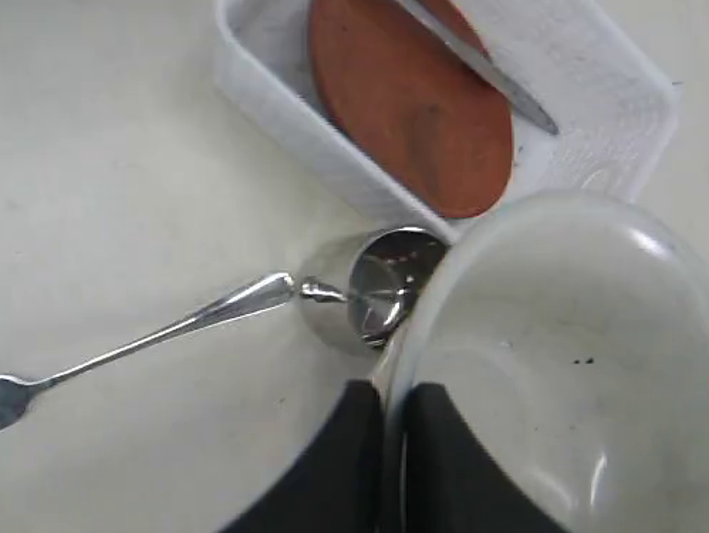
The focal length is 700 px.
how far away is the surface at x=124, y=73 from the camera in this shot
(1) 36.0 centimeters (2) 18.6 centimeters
(1) 36.0 centimeters

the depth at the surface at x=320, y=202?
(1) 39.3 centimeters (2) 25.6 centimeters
(1) 39.3 centimeters

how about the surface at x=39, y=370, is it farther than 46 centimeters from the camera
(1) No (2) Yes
(1) No

